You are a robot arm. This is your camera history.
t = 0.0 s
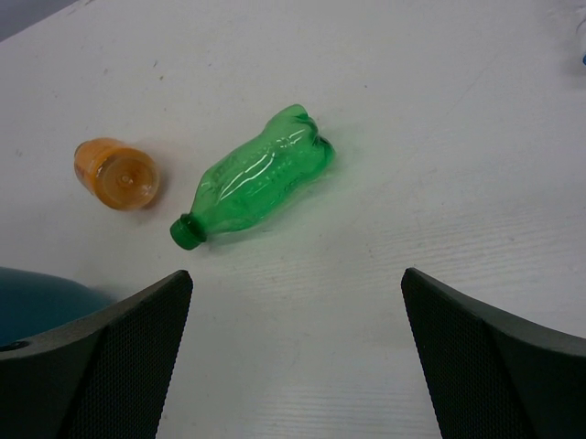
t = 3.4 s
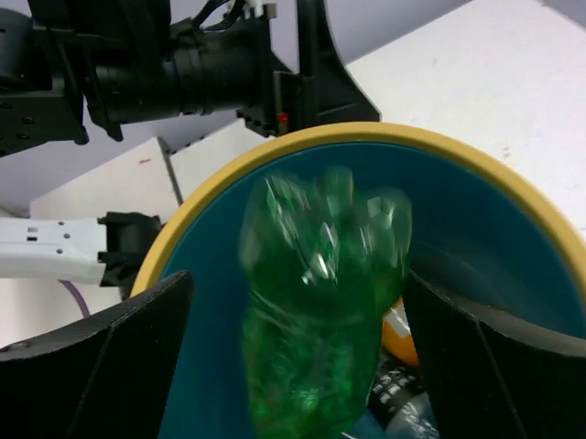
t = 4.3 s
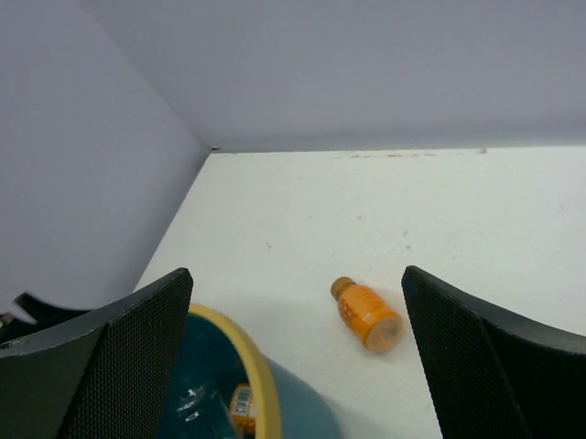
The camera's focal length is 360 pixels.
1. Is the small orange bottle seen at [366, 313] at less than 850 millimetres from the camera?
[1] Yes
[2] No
1
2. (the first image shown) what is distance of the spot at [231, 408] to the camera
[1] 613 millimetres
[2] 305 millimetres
2
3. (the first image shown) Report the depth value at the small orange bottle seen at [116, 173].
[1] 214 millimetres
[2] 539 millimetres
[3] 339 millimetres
3
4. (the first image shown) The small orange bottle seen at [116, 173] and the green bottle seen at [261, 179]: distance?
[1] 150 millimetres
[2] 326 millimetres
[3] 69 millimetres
1
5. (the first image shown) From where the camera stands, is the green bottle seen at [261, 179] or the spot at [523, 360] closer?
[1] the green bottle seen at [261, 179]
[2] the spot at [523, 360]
2
